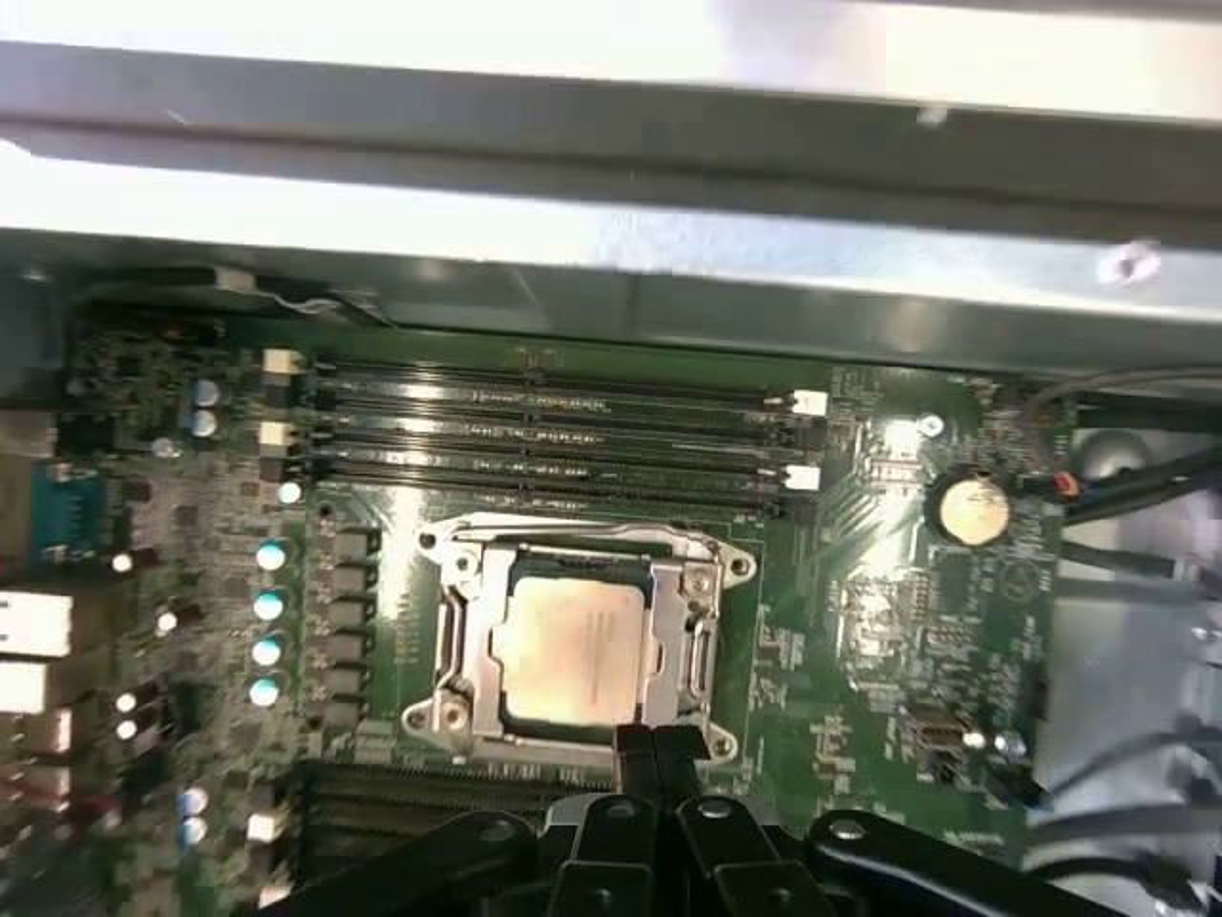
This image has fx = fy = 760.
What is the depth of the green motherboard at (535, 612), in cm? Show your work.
True size ≈ 28.4 cm
Opposite edges: (130, 612), (1049, 612)
Apparent size = 1049 - 130 = 919 px
Distance from the camera = focal length · true size / apparent size = 760 · 28.4 / 919 = 23.5 cm
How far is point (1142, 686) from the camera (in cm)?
24.4
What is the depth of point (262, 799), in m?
0.219
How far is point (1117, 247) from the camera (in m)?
0.076
